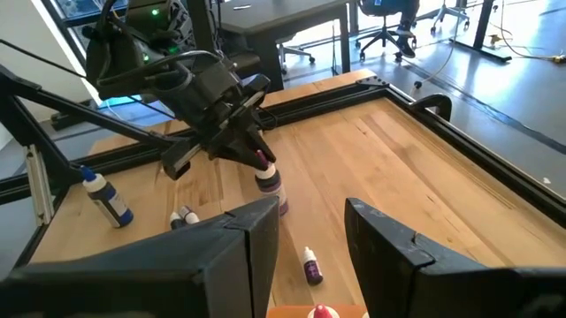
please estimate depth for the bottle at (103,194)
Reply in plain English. The bottle at (103,194) sits 0.437 m from the camera.
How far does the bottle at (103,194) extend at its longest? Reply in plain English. Tip to tip, the bottle at (103,194) measures about 0.117 m.
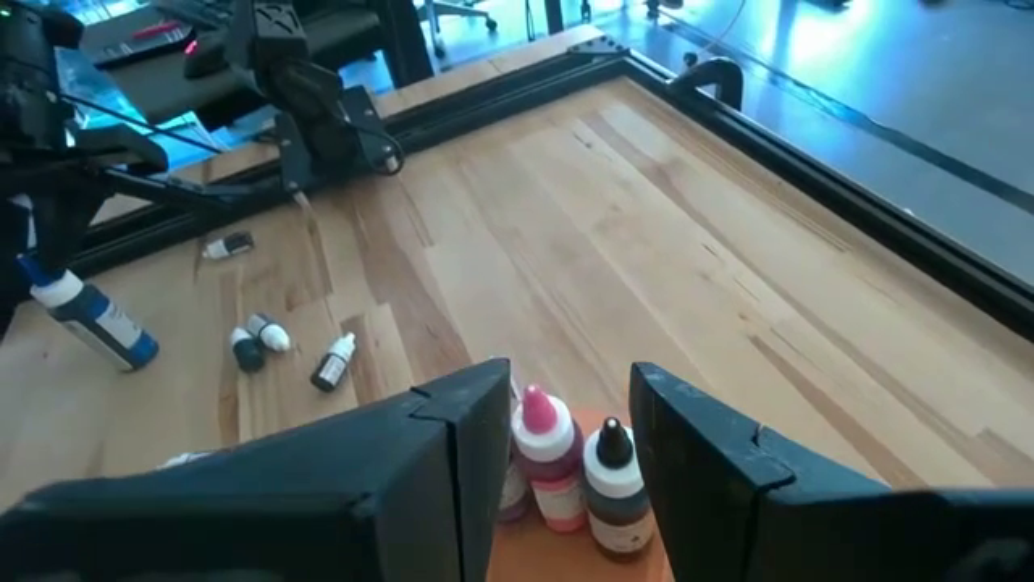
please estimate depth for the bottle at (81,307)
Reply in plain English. The bottle at (81,307) sits 0.398 m from the camera.
